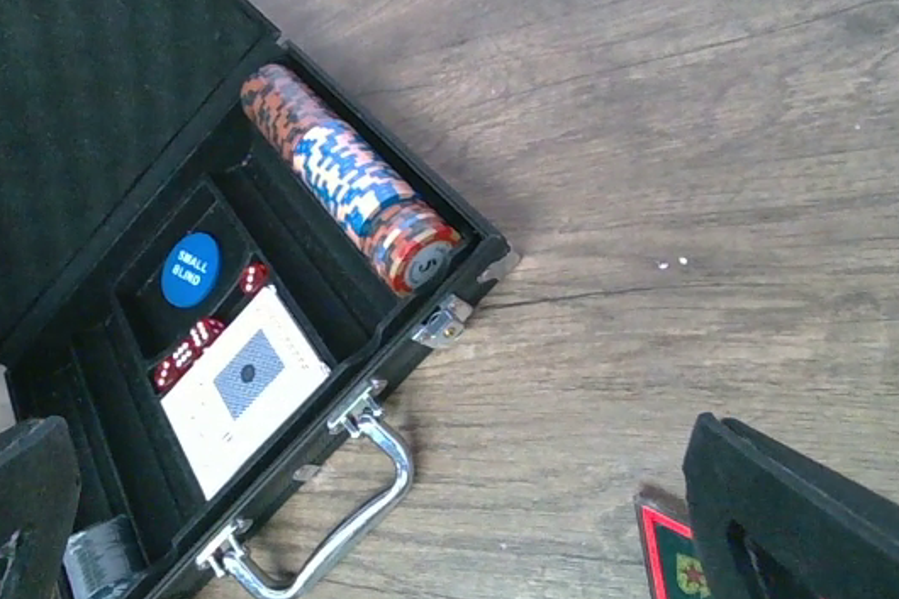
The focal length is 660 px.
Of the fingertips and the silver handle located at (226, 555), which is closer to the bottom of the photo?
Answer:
the silver handle located at (226, 555)
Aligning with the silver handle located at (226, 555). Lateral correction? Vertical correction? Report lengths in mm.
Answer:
69 mm to the left and 199 mm down
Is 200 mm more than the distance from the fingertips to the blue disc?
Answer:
no
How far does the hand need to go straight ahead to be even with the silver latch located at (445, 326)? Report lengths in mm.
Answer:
about 170 mm
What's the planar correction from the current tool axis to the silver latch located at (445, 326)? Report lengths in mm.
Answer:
30 mm to the right and 92 mm down
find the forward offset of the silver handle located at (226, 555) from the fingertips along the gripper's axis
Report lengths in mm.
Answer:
about 139 mm
